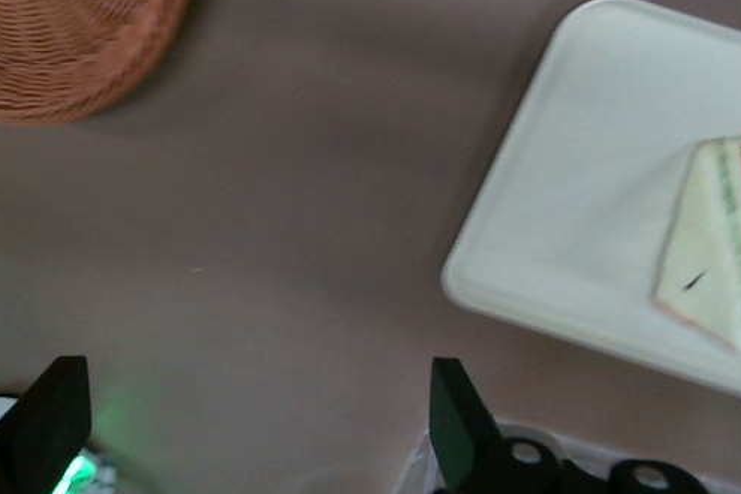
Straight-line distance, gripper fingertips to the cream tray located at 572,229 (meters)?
About 0.364 meters from the cream tray located at 572,229.
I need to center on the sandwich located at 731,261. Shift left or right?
Looks like right.
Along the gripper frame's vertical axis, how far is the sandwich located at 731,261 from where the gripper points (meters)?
The TCP, moving up or down in the gripper frame to center on the sandwich located at 731,261, needs to go 0.058 meters down.
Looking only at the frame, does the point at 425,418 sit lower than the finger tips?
Yes.
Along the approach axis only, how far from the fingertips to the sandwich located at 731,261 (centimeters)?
That'd be 27.4 centimeters.
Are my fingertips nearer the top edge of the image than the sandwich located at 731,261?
No.
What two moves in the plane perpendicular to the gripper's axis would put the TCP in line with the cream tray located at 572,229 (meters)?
To center the cream tray located at 572,229 on the tool axis, the gripper moves 0.221 meters right and 0.036 meters down.
